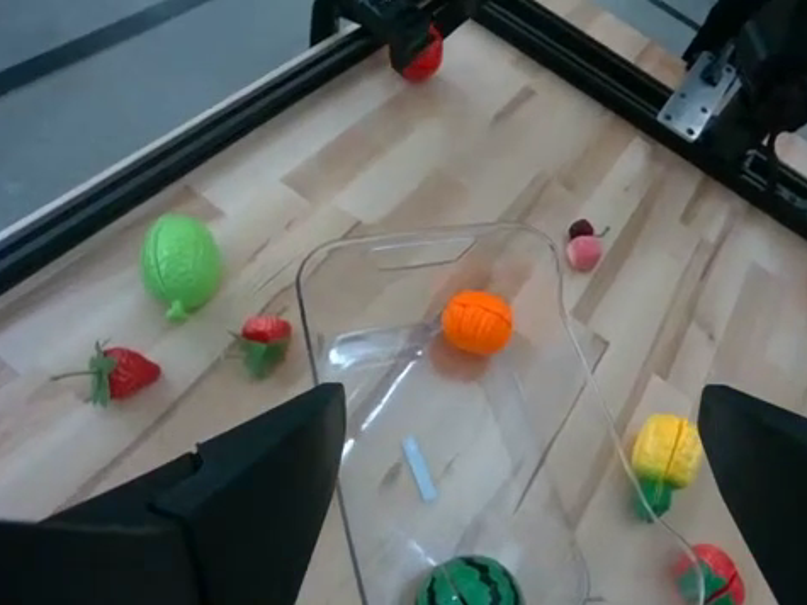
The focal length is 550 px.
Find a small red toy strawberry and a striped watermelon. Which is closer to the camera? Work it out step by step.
Small red toy strawberry: pixel (124, 373), depth ≈ 33.2 cm
Striped watermelon: pixel (468, 585), depth ≈ 29.5 cm
Comparison: 29.5 < 33.2
Answer: striped watermelon
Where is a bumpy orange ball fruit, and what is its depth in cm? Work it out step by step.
Pixel: (476, 320)
Edges: (442, 322), (512, 322)
Size in the image = 512 - 442 = 70 px
Real size ≈ 5.0 cm
Distance from the camera = focal length * real size / size in the image = 550 * 5.0 / 70 = 39.3 cm
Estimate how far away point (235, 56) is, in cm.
169.9
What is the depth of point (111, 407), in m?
0.344
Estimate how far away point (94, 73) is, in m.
1.525
